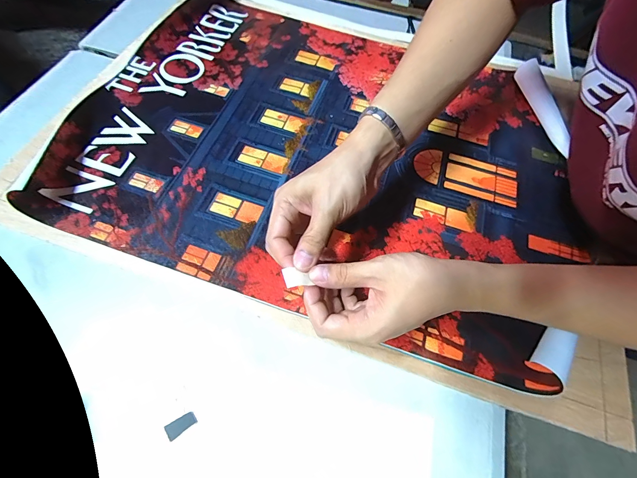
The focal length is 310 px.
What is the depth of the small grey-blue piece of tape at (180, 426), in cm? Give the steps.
Endpoints: (166, 435), (196, 417)
Actual size ≈ 3.1 cm
Apparent size = √((196 - 166)² + (435 - 417)²) = 35 px
Depth = focal length · actual size / apparent size = 310 · 3.1 / 35 = 27.5 cm
